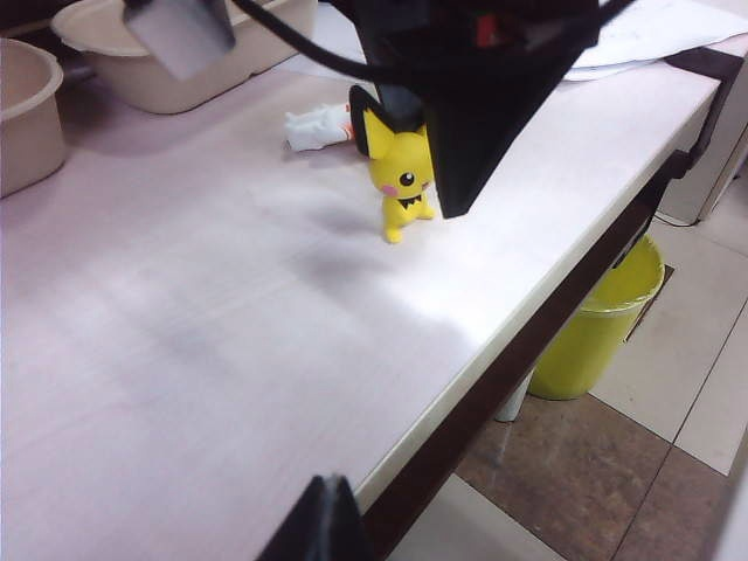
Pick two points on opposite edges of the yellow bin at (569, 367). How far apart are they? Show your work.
True size: about 32.9 cm
Edge pixels: (546, 397), (658, 252)
Apparent size = sqrt((658 - 546)^2 + (397 - 252)^2) = 183 px
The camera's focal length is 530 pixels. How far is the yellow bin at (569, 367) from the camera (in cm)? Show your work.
Depth = focal length * true size / apparent size = 530 * 32.9 / 183 = 95.3 cm
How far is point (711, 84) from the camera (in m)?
0.361
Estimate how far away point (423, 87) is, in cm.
16.0
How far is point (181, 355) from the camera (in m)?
0.213
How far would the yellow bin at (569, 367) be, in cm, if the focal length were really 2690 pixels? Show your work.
Depth = focal length * true size / apparent size = 2690 * 32.9 / 183 = 483.6 cm
